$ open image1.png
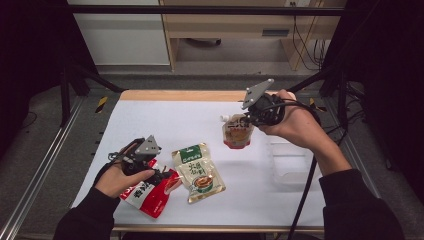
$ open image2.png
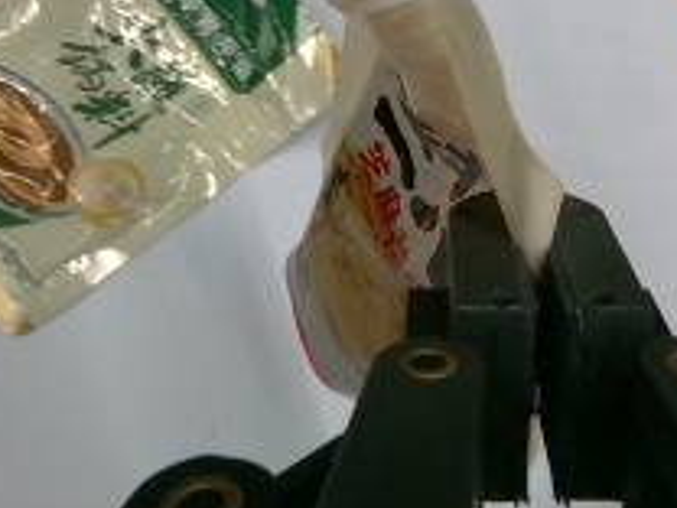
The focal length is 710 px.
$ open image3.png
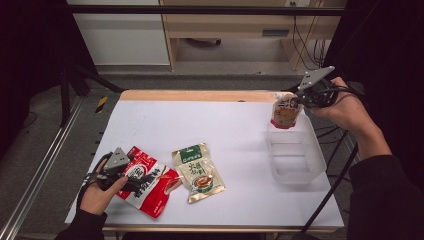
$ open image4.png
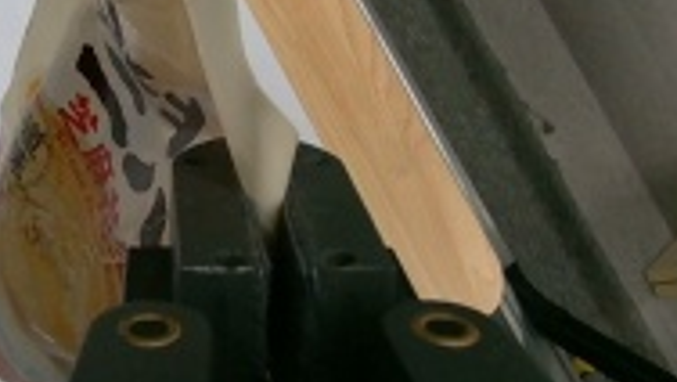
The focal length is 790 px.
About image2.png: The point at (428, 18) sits 8.1 centimetres from the camera.
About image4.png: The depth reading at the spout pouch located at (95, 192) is 13.5 centimetres.
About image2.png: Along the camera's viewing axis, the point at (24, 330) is 30.3 centimetres out.
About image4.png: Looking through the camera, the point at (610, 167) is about 157.0 centimetres away.
